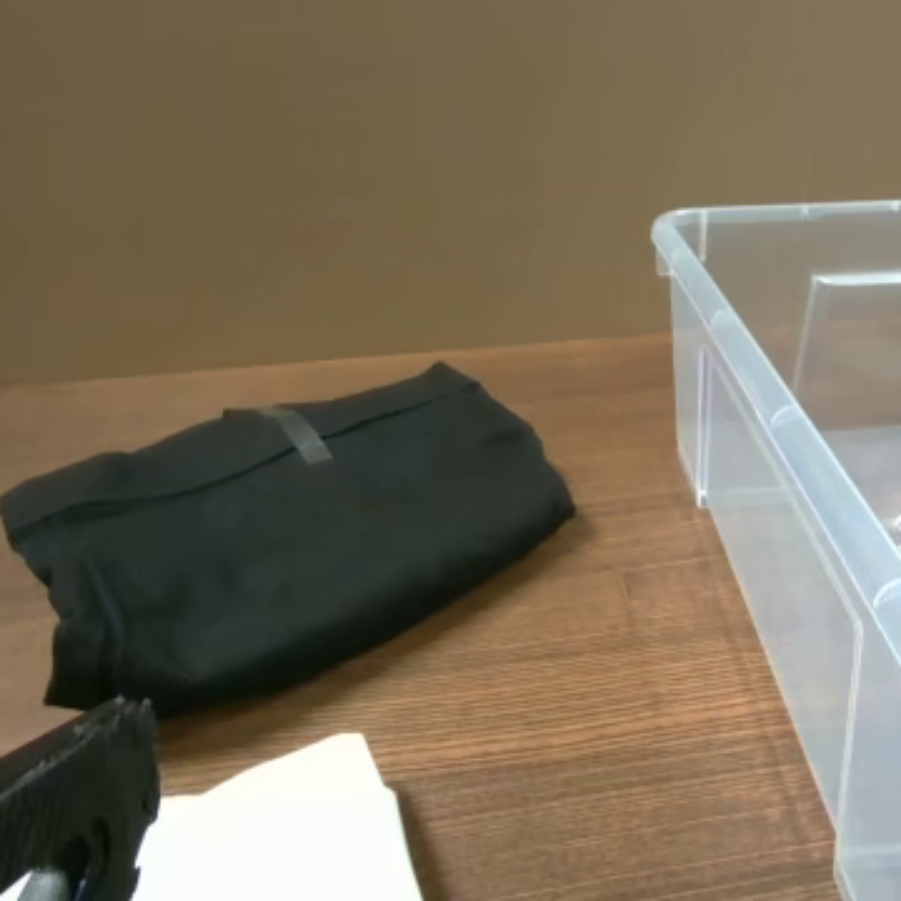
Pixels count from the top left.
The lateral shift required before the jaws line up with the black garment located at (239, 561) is 5 inches left.
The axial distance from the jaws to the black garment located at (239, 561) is 9 inches.
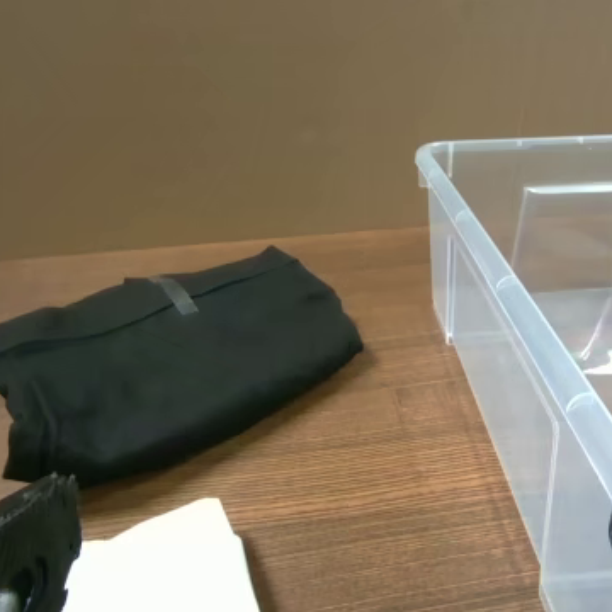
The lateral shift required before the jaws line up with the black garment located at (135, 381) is 5 inches left.
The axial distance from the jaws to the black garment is 8 inches.
